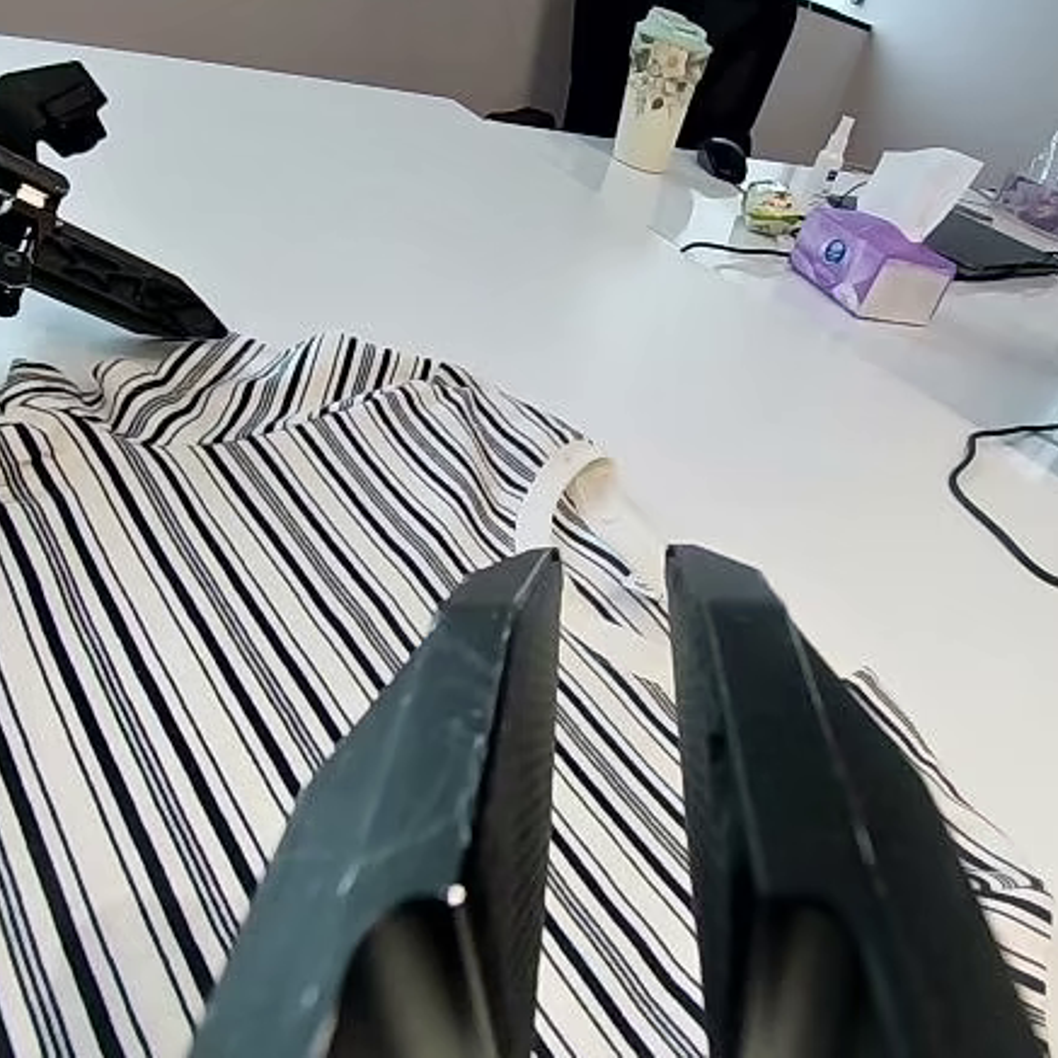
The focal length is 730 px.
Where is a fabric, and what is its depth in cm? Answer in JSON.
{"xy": [134, 604], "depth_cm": 23.3}
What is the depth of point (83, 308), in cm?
31.3
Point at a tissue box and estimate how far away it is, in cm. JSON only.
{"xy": [855, 257], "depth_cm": 68.4}
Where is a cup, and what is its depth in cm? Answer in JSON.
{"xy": [667, 64], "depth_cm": 81.3}
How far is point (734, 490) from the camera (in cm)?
40.1
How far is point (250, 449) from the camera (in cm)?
30.2
